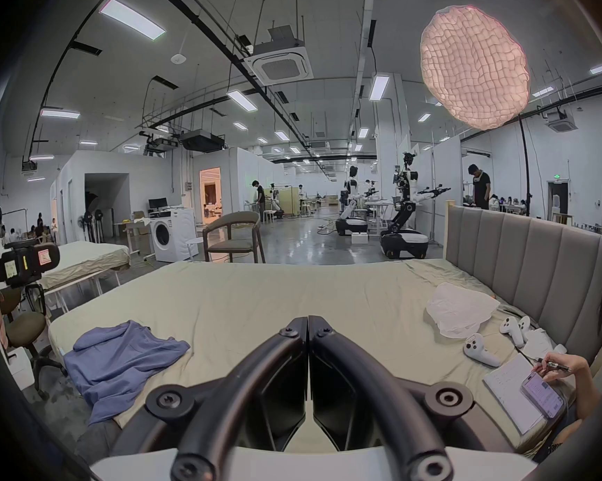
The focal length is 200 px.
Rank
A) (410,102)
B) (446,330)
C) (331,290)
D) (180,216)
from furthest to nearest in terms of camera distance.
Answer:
(410,102)
(180,216)
(331,290)
(446,330)

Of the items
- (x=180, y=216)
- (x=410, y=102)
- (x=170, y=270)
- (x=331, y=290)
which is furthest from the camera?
(x=410, y=102)

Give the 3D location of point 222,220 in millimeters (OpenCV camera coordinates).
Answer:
(-940, -235, 2235)

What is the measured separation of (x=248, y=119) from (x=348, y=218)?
634.9 cm

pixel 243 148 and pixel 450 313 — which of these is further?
pixel 243 148

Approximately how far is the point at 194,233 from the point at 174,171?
589.8 centimetres

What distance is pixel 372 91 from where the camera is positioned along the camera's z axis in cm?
360.4

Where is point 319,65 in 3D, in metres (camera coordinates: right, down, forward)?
(0.506, -5.416, 4.531)

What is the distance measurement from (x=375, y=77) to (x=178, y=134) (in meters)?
7.22

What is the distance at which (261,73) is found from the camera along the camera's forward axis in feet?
9.01

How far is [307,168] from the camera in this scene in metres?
8.10

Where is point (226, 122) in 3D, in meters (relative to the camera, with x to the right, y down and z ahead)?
(-3.364, -5.131, 7.339)

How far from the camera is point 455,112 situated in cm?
90.8

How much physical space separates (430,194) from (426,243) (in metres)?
0.69

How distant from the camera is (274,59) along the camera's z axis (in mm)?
2349

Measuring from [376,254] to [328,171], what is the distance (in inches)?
236.62

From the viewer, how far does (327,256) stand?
3.07 meters

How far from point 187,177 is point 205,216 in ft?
6.22

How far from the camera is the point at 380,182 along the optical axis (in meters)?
5.75

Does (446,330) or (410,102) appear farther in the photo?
(410,102)

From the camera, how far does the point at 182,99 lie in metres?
5.46

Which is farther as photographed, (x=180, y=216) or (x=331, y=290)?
(x=180, y=216)

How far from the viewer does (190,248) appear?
239.3cm
